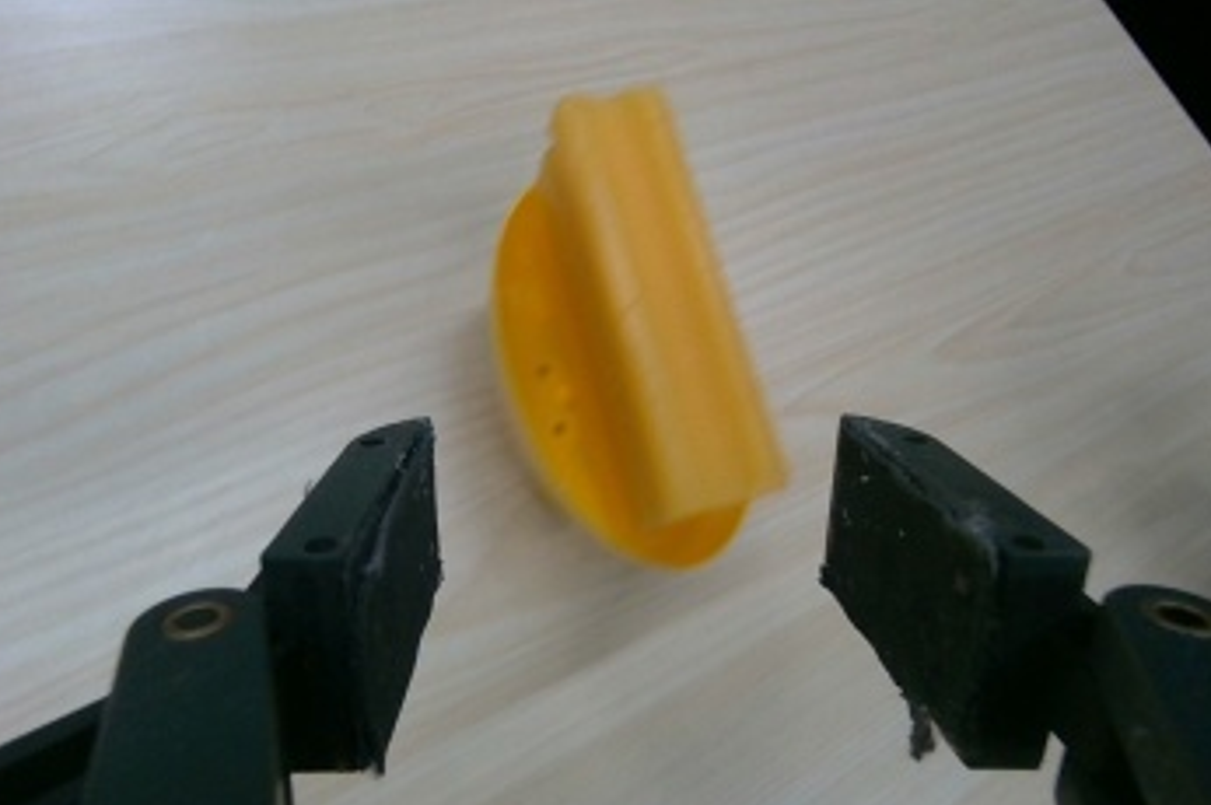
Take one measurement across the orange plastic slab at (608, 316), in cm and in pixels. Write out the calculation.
Physical size ≈ 12.1 cm
Endpoints: (553, 145), (689, 564)
Size in the image = √((689 − 553)² + (564 − 145)²) = 441 px
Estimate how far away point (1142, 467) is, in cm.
35.4
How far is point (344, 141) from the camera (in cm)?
28.6
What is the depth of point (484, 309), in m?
0.281
